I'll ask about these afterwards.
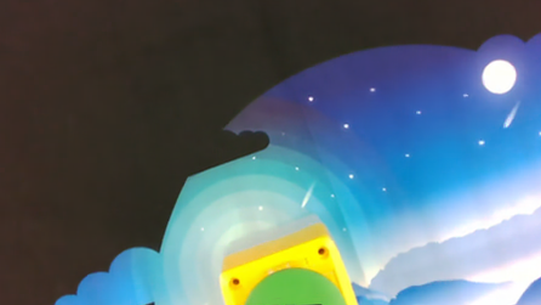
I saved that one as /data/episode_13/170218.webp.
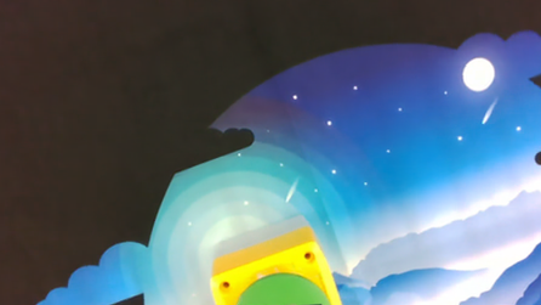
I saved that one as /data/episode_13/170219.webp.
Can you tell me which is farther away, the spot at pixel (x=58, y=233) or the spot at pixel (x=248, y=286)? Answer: The spot at pixel (x=58, y=233)
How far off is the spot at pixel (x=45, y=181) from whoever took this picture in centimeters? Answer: Roughly 37.8 cm
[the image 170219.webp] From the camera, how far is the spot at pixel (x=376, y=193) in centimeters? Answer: Roughly 39.1 cm
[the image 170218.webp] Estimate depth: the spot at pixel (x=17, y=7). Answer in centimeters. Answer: Roughly 36.2 cm
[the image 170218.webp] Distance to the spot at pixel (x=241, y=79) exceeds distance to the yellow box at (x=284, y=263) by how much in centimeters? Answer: Roughly 5.8 cm
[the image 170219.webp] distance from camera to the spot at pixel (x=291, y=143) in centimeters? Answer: Roughly 38.2 cm
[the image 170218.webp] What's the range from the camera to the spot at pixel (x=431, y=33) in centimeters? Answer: Roughly 36.8 cm
